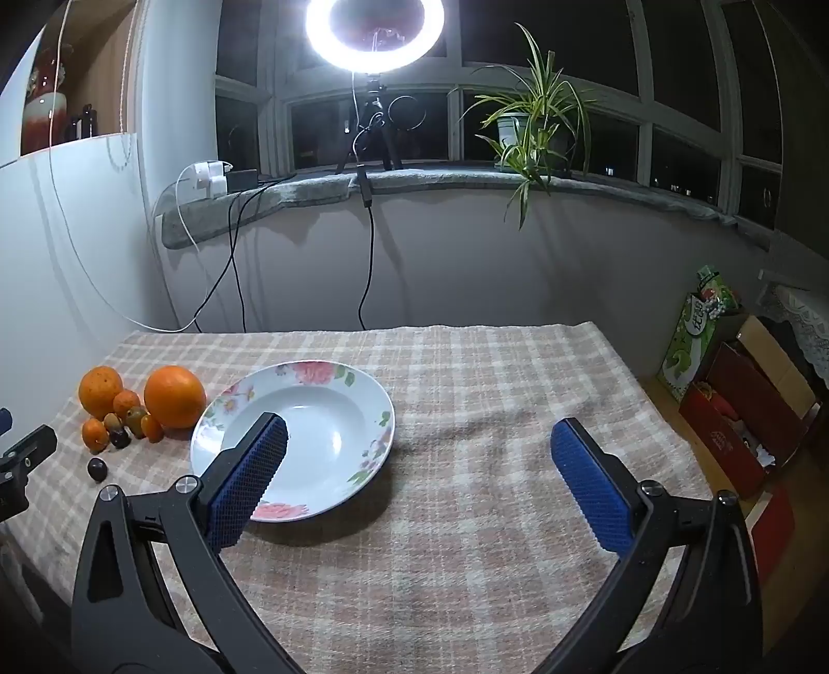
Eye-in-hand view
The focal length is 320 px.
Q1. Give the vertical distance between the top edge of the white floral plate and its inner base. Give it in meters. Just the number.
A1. 0.027

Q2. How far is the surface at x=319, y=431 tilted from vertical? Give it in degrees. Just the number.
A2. 87

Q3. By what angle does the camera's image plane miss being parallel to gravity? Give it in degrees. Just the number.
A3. 31

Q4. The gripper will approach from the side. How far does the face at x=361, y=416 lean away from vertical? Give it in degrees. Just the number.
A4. 60

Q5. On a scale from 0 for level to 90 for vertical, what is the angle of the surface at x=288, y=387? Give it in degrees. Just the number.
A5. 34

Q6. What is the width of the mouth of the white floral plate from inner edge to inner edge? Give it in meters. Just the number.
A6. 0.164

